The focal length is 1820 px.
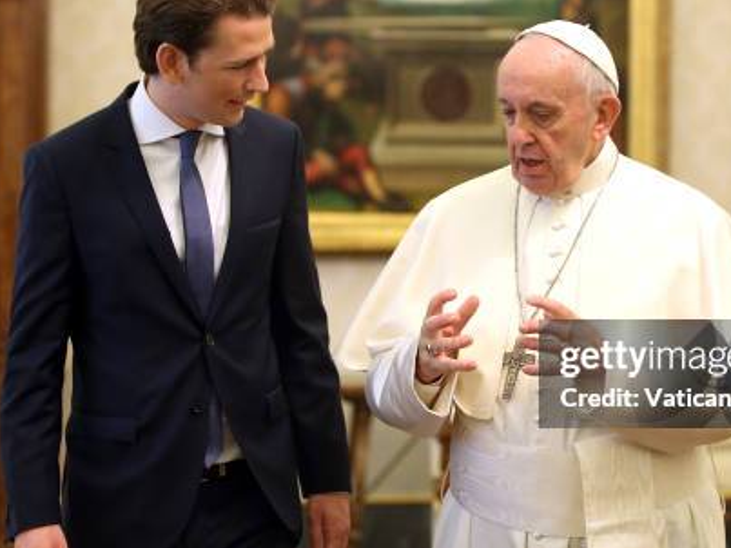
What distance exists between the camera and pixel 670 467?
3.26 metres

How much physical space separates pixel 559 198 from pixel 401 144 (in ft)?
17.5

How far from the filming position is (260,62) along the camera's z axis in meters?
3.14

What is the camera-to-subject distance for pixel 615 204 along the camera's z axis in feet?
11.2

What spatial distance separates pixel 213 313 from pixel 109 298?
0.18m

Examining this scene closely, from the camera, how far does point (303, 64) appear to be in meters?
8.69

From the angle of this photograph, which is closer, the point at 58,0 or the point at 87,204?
the point at 87,204

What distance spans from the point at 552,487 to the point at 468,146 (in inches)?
220

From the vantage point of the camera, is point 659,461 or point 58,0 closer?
point 659,461

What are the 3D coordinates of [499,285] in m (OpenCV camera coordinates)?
(0.25, 0.02, 3.42)

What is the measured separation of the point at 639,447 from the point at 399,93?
18.5 ft

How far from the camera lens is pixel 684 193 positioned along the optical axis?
343 centimetres

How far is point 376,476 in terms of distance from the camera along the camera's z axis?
8.86m

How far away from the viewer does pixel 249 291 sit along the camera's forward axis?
3.22 m

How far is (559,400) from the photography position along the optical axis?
9.95 feet

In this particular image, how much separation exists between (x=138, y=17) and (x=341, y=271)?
5689mm

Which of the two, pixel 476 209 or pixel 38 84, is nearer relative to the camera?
pixel 476 209

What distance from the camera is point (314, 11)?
28.5 feet

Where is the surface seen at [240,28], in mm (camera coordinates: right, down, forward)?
(-212, -416, 3080)

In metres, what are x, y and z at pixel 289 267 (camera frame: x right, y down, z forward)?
(-0.14, -0.01, 3.34)

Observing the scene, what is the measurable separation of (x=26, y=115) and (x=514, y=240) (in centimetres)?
521
